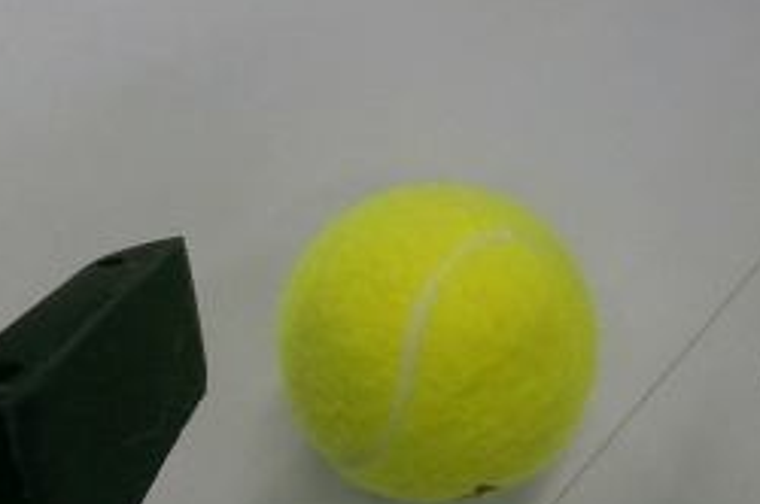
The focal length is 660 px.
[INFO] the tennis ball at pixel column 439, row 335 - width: 6 cm.
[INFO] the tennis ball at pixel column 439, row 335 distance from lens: 11 cm.
